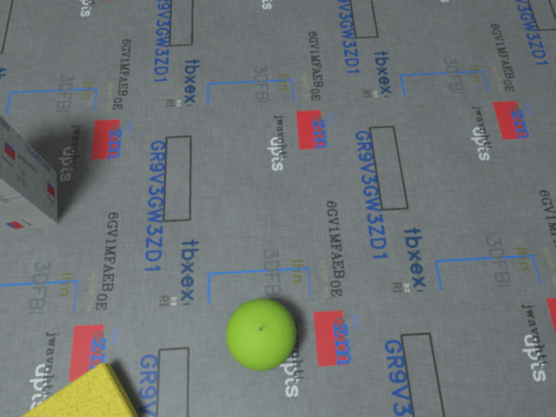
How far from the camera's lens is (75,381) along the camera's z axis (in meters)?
0.473

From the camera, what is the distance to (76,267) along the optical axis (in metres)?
0.546

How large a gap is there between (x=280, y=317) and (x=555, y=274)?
0.331 m

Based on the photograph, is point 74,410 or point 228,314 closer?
point 74,410

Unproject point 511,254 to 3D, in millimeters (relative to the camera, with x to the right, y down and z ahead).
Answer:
(275, 54, 556)

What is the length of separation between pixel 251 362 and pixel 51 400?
20.3 cm

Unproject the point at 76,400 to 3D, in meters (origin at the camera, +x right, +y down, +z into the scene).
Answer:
(-0.199, 0.190, 0.466)

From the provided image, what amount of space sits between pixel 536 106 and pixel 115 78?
572mm

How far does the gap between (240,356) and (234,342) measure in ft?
0.048

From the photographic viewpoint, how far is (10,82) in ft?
2.109

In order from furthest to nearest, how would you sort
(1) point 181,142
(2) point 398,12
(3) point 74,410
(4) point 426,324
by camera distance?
(2) point 398,12
(1) point 181,142
(4) point 426,324
(3) point 74,410

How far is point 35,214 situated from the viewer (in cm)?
53.2

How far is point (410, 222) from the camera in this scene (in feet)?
1.869

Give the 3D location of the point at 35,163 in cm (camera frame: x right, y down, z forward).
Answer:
(-27.4, -5.1, 53.2)

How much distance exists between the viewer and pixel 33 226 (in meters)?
0.558

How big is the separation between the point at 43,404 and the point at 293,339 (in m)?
0.255

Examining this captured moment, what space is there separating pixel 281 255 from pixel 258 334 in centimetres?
12.1

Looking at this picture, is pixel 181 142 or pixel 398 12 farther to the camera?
pixel 398 12

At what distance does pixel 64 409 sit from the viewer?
1.519 ft

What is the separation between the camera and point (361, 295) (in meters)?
0.537

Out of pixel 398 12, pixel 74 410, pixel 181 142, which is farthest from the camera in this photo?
pixel 398 12

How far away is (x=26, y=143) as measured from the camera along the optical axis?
20.37 inches

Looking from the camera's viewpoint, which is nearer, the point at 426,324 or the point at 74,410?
the point at 74,410
